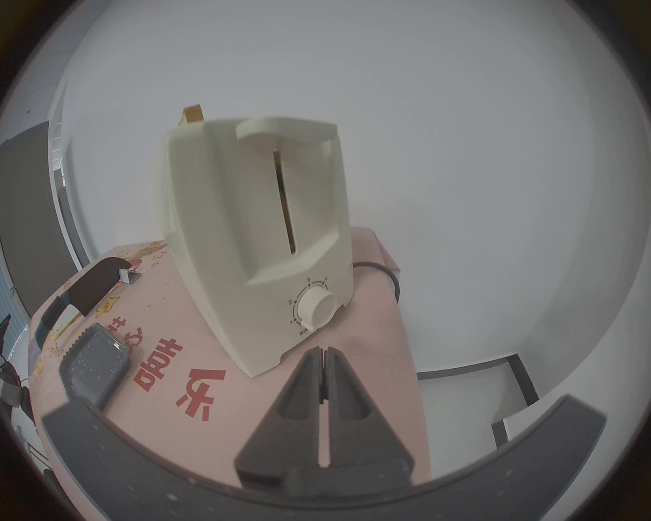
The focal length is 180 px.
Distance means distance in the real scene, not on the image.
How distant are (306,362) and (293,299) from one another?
40 millimetres

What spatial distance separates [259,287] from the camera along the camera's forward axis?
0.089 meters

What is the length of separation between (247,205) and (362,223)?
11.90 inches

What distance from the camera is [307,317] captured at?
108 mm

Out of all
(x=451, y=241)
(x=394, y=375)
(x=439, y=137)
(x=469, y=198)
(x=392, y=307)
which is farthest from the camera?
(x=451, y=241)

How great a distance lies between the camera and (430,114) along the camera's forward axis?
23.2cm

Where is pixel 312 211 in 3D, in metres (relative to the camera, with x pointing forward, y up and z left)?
(0.109, 0.031, 0.008)

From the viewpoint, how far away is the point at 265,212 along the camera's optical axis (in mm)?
84

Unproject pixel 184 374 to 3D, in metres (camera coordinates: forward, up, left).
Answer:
(0.103, -0.094, 0.115)

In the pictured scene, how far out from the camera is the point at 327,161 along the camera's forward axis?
0.354 feet

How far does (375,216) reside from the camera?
1.118ft

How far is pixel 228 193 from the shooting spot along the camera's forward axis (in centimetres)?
6.8

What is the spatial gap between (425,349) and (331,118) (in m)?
0.712

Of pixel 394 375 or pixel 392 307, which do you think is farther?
pixel 392 307

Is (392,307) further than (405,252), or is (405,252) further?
(405,252)

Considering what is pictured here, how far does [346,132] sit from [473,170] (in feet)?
0.862

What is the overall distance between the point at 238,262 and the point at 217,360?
0.102m

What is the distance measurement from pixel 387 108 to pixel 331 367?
376 millimetres

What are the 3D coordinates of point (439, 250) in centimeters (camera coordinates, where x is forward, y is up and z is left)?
(35.0, 2.1, -25.5)

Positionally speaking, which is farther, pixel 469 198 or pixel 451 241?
pixel 451 241

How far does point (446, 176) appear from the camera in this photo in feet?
0.917

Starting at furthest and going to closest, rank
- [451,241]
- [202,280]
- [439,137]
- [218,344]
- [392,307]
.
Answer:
[451,241] > [439,137] > [392,307] > [218,344] > [202,280]

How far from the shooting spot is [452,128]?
23.4 centimetres
